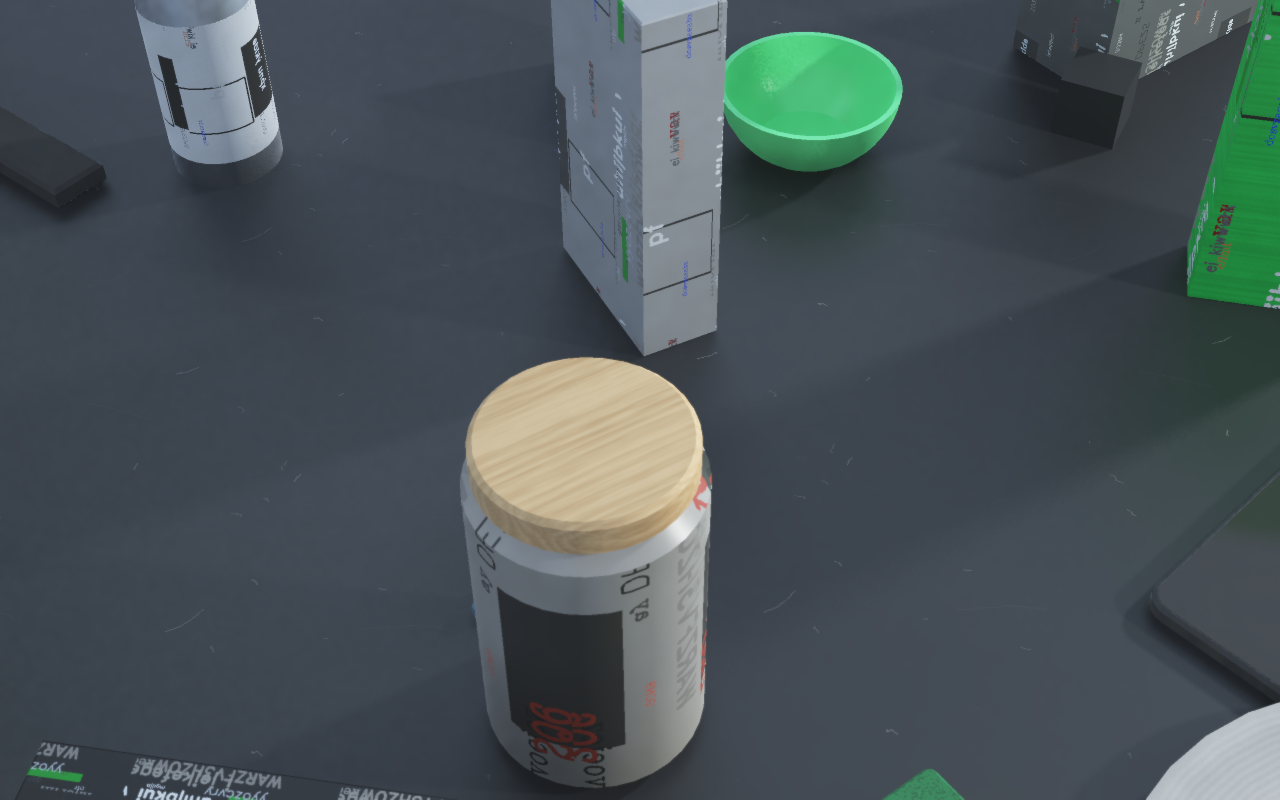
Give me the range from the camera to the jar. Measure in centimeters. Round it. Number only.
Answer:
52
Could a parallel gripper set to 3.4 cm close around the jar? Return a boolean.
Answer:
false
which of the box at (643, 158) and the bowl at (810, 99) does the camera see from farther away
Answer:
bowl
